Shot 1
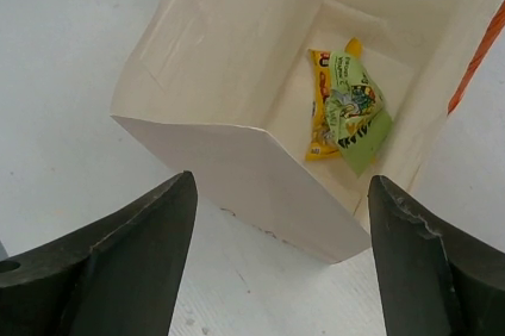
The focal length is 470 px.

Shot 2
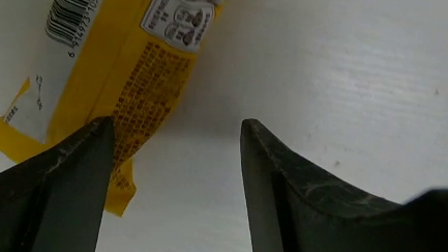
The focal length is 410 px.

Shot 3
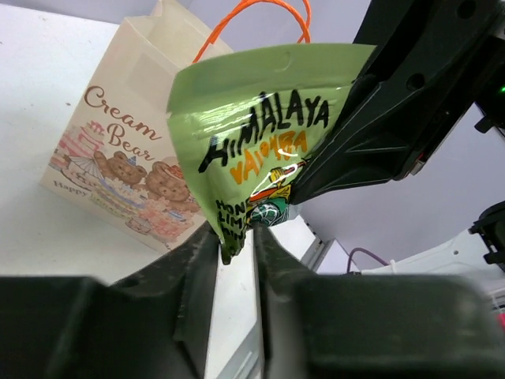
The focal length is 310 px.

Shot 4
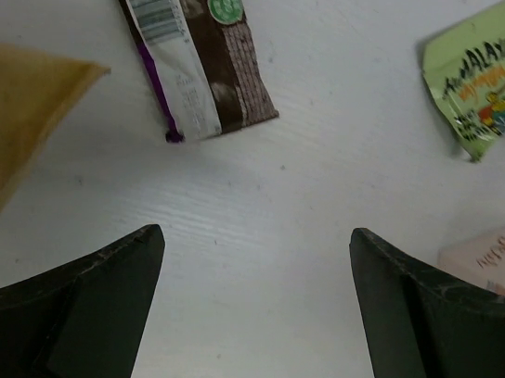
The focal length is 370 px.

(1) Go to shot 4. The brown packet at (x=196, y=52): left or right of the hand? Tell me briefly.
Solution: Pretty sure it's left.
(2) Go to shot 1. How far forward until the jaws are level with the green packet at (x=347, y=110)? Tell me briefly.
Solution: 18.8 cm more.
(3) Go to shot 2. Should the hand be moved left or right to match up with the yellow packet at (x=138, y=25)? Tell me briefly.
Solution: The yellow packet at (x=138, y=25)? left.
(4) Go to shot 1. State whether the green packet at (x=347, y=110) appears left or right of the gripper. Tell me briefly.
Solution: right
